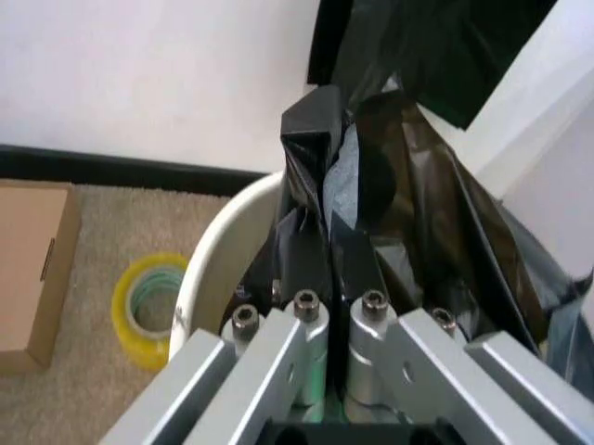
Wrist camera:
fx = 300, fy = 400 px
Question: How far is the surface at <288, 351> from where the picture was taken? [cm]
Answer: 7.4 cm from the camera.

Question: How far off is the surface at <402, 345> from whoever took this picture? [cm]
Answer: It's roughly 7.6 cm from the lens.

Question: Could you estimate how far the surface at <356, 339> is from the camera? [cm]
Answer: Looks like 8.7 cm.

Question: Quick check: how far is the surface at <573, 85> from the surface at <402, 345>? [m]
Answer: Around 0.712 m, point to point.

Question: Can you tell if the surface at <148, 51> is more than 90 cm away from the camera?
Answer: No

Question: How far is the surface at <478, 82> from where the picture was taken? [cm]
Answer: Approximately 46.4 cm.

